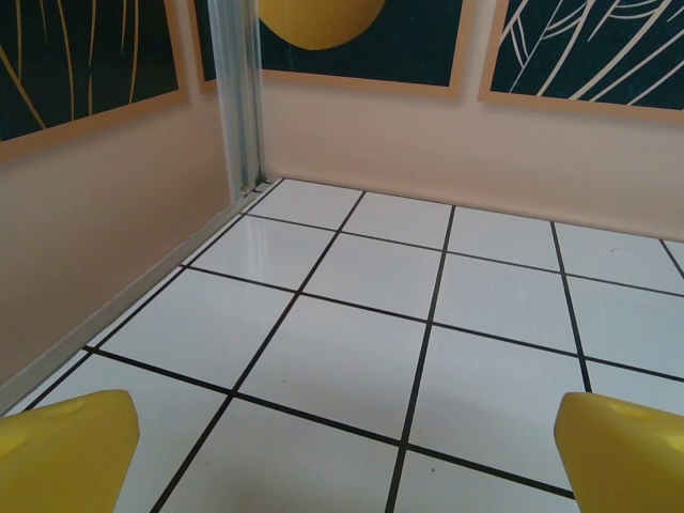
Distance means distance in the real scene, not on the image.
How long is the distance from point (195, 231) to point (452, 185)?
29.9cm

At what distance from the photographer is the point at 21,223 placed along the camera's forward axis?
28.5cm

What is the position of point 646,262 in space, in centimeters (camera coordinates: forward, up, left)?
(37.5, -0.3, -27.4)

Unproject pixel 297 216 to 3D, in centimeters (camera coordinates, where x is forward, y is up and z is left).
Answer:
(42.9, 4.3, 4.3)

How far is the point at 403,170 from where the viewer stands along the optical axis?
50.8 centimetres

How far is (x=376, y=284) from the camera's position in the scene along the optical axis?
33.5 centimetres

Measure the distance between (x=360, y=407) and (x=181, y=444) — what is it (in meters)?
0.096

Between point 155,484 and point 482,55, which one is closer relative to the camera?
point 155,484

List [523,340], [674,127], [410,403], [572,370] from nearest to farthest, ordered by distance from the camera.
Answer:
[410,403], [572,370], [523,340], [674,127]

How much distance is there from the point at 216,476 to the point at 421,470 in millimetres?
100

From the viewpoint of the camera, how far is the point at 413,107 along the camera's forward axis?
46.6 centimetres

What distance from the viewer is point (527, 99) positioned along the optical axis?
427mm

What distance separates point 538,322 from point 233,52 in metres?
0.413

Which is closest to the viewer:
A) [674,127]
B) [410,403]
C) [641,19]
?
[410,403]

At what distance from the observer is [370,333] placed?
0.944 ft

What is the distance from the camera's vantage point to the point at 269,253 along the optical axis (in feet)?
1.211

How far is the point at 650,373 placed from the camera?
264 mm

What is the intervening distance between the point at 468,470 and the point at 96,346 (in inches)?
9.20

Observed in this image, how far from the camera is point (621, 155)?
425mm

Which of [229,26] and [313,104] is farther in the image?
[313,104]

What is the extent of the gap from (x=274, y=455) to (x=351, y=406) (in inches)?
1.96

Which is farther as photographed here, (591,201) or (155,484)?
(591,201)

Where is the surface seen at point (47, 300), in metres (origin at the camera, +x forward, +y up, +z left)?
(0.301, -0.030, 0.210)
